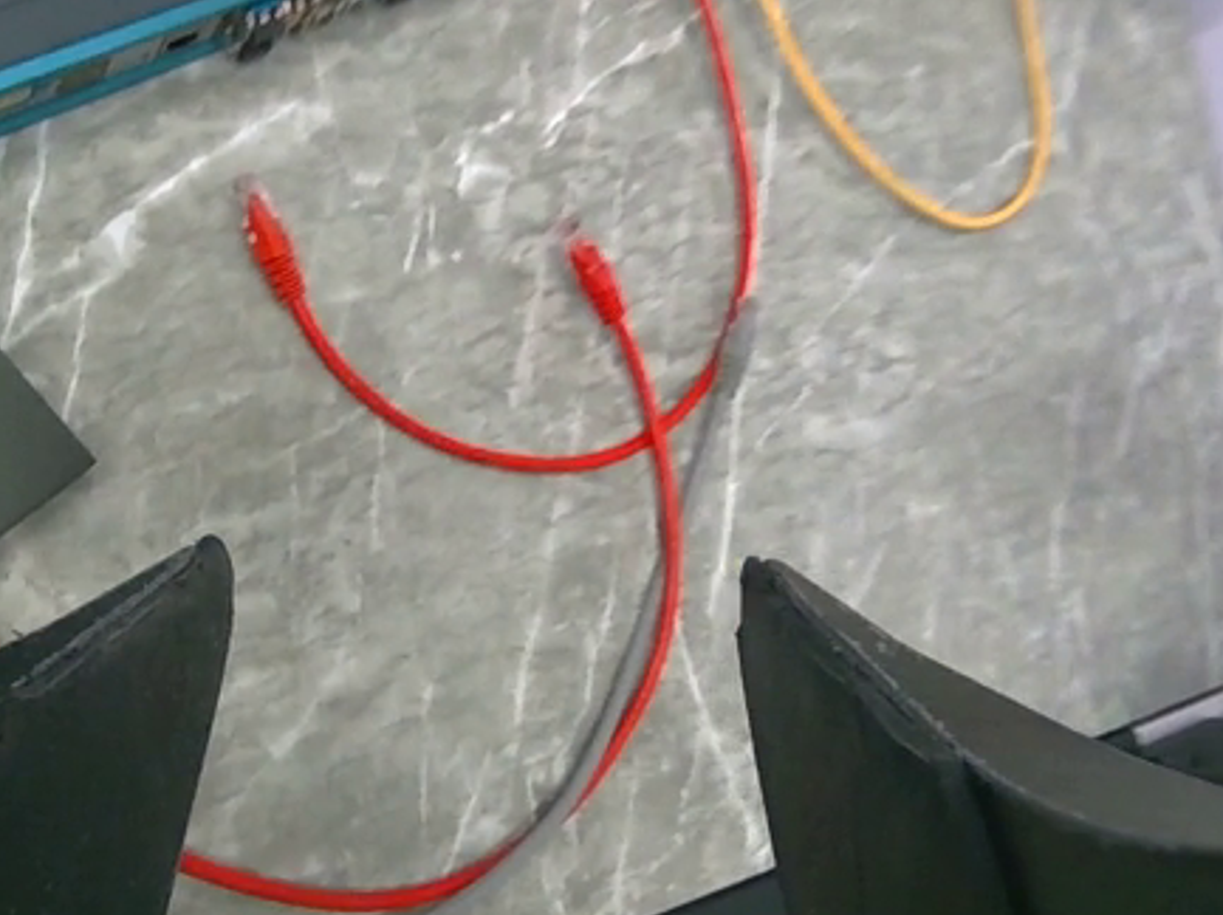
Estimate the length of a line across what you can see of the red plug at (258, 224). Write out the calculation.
Physical span ≈ 4.4 cm
Edge pixels: (237, 181), (296, 300)
Span in pixels = √((296 - 237)² + (300 - 181)²) = 133 px
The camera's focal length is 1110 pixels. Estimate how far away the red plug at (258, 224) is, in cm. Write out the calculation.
Distance = focal length × physical span / span in pixels = 1110 × 4.4 / 133 = 36.7 cm
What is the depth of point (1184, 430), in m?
0.652
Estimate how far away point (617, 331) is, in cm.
43.1
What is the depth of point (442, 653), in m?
0.386
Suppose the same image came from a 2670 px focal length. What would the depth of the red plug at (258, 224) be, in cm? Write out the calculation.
Distance = focal length × physical span / span in pixels = 2670 × 4.4 / 133 = 88.3 cm
